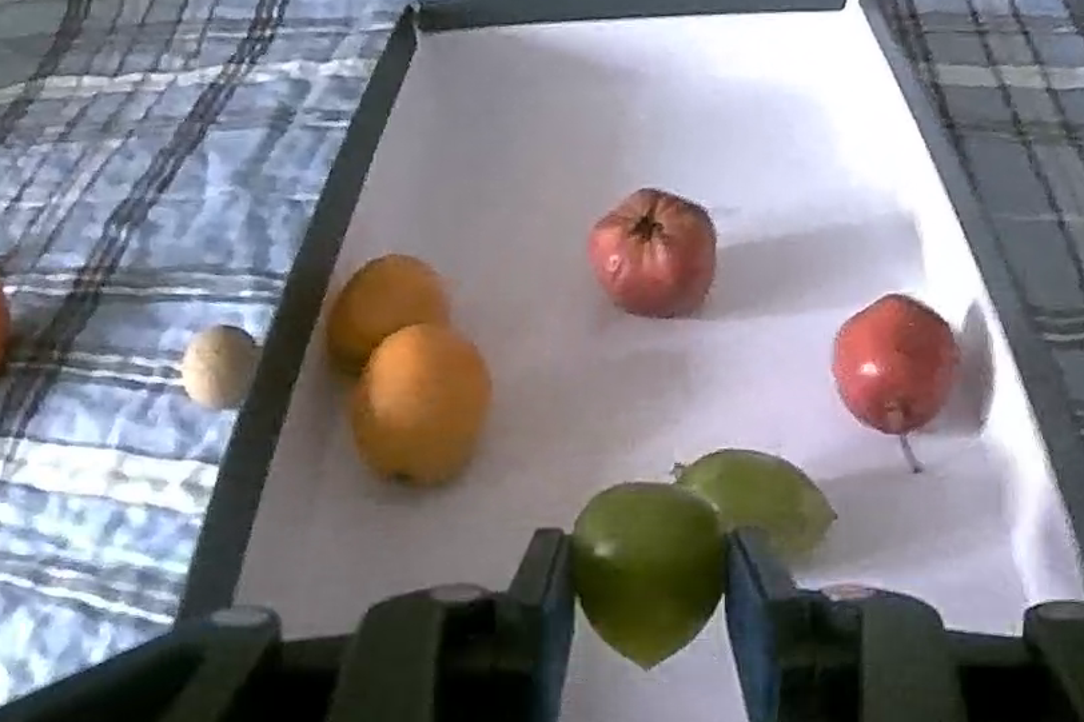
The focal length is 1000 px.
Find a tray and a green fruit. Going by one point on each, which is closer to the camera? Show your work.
Tray: at (510, 118), depth ≈ 35.4 cm
Green fruit: at (748, 486), depth ≈ 19.8 cm
Compare the depths: 19.8 < 35.4
Closer to the camera: green fruit
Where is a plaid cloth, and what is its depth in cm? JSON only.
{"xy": [126, 124], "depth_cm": 39.4}
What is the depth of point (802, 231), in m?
0.30
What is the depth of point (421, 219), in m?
0.31
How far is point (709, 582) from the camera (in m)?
0.14
